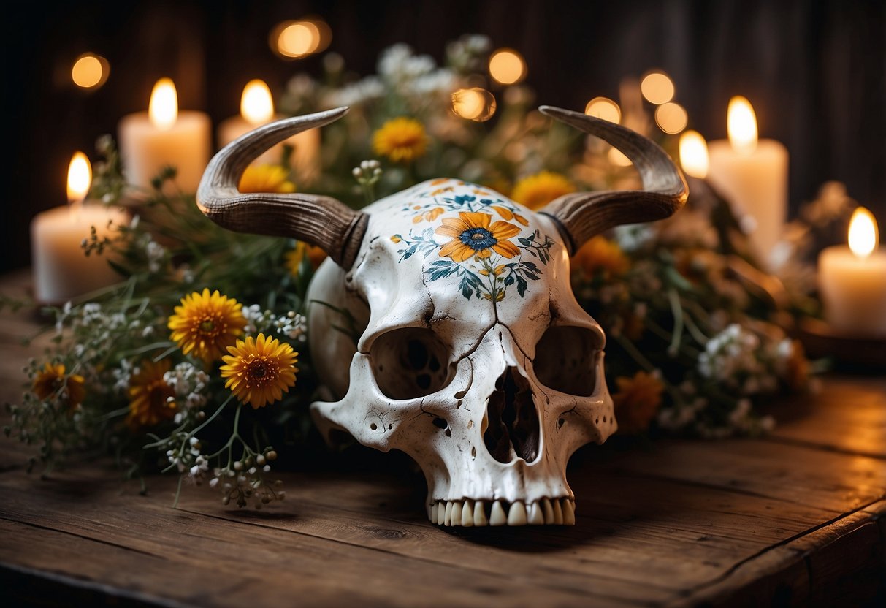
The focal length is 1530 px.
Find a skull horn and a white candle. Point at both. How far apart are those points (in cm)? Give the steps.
Skull horn: pixel (280, 207), depth ≈ 90.3 cm
White candle: pixel (751, 177), depth ≈ 132.1 cm
Gap in the image plane ≈ 36.6 cm
Depth gap = 132.1 - 90.3 = 41.8 cm
Straight-line distance = √(gap in the image plane² + depth gap²) = √(36.6² + 41.8²) = 55.6 cm
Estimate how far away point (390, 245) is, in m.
0.886
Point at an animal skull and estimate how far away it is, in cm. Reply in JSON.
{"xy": [456, 323], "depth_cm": 85.1}
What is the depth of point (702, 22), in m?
1.499
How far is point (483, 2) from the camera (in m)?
1.599
